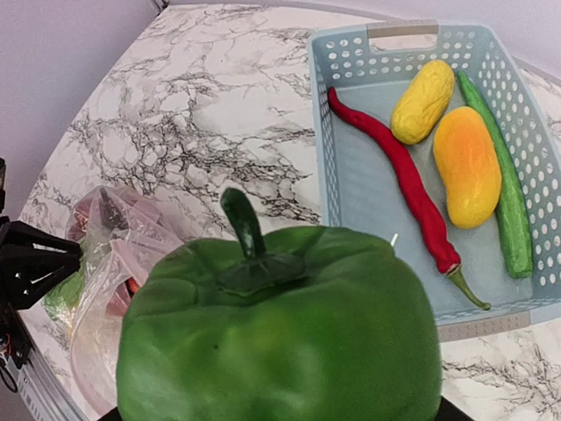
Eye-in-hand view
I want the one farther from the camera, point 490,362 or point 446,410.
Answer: point 490,362
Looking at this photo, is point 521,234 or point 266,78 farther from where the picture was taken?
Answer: point 266,78
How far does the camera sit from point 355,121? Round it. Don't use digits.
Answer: thirty-one centimetres
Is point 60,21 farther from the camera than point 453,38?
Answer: yep
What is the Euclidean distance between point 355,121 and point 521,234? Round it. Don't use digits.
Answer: twenty-one centimetres
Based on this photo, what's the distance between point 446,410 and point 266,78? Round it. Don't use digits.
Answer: forty-one centimetres
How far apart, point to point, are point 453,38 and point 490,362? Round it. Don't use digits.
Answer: thirty-three centimetres
